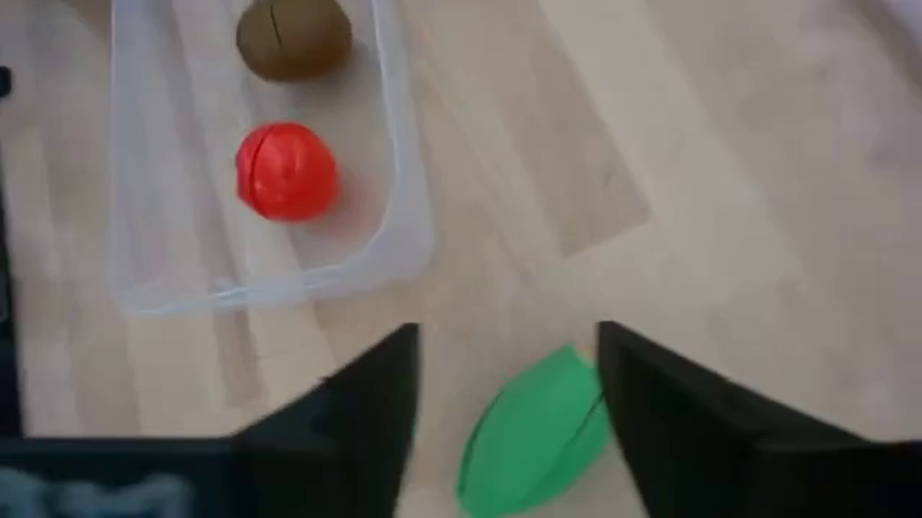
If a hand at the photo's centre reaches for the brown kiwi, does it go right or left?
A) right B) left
B
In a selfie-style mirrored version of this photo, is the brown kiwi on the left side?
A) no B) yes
A
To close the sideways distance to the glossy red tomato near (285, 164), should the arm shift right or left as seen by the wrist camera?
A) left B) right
A
